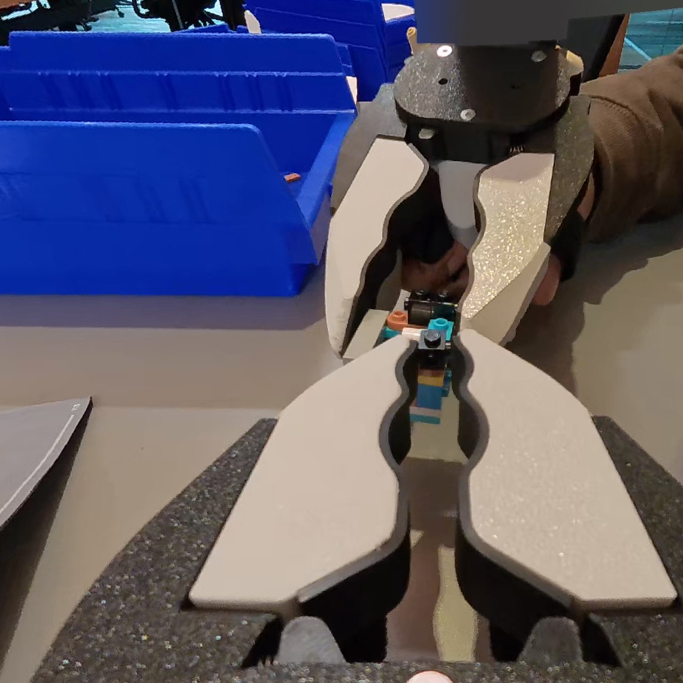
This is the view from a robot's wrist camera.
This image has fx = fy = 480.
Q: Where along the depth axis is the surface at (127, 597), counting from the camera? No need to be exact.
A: 7 cm
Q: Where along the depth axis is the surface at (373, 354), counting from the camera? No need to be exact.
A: 12 cm
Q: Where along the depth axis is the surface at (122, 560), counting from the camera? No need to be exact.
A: 7 cm
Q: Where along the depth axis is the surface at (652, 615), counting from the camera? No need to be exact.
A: 5 cm
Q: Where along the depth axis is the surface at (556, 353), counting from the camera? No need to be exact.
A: 25 cm
